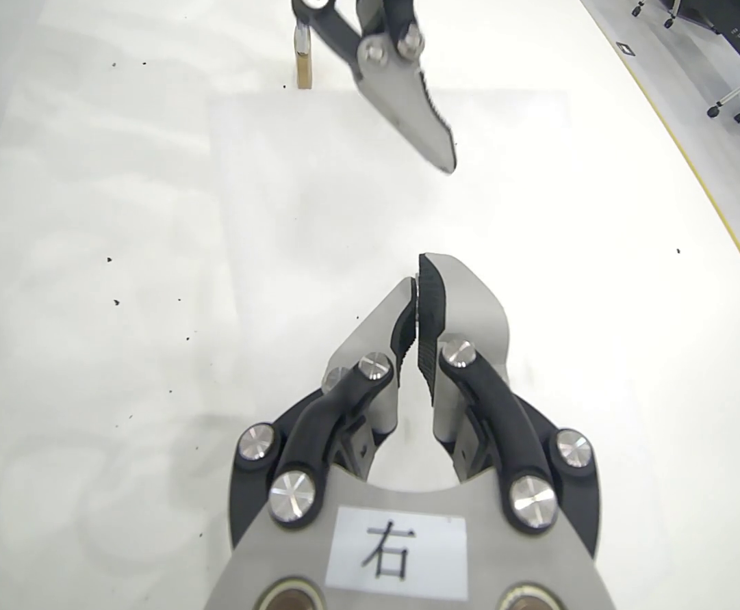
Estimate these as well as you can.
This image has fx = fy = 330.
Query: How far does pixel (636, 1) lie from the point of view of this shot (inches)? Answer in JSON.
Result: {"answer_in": 77.4}
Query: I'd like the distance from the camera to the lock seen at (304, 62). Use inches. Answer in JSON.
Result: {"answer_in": 9.1}
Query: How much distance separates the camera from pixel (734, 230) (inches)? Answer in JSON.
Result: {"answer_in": 51.4}
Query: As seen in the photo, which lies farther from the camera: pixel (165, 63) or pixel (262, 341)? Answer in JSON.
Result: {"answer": "pixel (165, 63)"}
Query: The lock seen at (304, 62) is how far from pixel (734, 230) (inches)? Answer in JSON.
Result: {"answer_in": 83.6}
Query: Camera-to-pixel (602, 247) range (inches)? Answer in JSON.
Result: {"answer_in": 9.6}
